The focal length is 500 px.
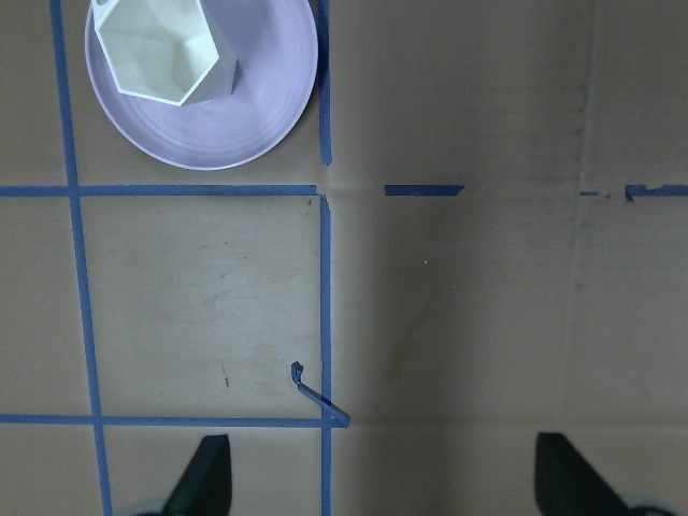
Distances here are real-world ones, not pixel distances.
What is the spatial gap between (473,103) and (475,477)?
1.246 feet

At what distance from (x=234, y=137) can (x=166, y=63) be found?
0.08m

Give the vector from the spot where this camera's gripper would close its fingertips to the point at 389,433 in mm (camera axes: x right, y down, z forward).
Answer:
(31, 125, 356)

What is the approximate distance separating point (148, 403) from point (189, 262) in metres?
0.16

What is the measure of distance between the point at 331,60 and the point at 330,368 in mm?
294

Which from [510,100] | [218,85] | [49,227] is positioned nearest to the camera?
[218,85]

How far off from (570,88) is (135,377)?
0.50m

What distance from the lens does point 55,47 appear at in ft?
1.47

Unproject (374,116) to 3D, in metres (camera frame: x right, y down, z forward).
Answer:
(0.024, -0.128, 0.452)

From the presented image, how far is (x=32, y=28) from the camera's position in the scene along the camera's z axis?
444 mm

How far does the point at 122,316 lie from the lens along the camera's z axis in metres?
0.50

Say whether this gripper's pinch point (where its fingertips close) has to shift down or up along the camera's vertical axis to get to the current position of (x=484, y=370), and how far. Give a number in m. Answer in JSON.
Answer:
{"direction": "down", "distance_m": 0.055}

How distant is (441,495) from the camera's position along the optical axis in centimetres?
53.0

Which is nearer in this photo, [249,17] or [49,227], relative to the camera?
[249,17]

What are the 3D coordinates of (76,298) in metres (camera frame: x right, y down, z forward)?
(-0.270, 0.041, 0.494)

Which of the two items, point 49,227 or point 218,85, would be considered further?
point 49,227

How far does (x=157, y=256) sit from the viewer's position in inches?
19.04

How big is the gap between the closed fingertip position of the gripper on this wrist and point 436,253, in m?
0.33

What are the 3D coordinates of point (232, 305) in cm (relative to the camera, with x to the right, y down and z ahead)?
(-11.5, 4.8, 49.2)

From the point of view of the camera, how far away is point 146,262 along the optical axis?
19.10 inches

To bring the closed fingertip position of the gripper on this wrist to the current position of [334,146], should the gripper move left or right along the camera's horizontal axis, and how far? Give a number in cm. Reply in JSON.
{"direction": "left", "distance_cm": 2.4}

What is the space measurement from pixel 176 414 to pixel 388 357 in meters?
0.23

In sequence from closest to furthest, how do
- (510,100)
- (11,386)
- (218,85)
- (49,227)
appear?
(218,85) → (510,100) → (49,227) → (11,386)

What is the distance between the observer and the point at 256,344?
1.640ft

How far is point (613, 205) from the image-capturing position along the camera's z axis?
1.521ft

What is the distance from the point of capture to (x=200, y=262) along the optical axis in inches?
19.05
